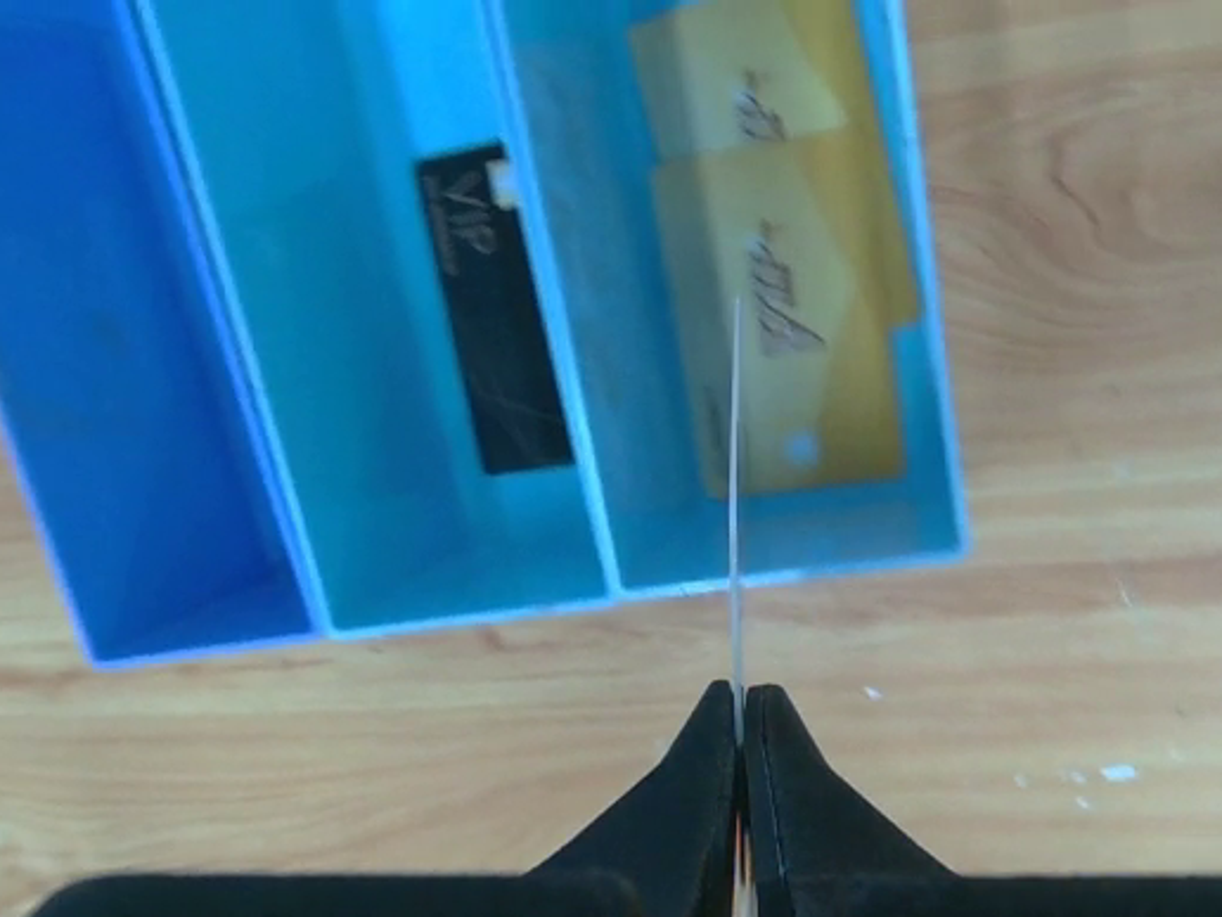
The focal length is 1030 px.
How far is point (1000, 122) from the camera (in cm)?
24.1
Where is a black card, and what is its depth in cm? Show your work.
Pixel: (491, 309)
Endpoints: (457, 153), (529, 469)
Size in pixels = sqrt((529 - 457)**2 + (469 - 153)**2) = 324 px
True size ~ 8.6 cm
Distance from the camera = focal length * true size / size in pixels = 1030 * 8.6 / 324 = 27.3 cm
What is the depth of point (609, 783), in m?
0.32
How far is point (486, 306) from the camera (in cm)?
28.0
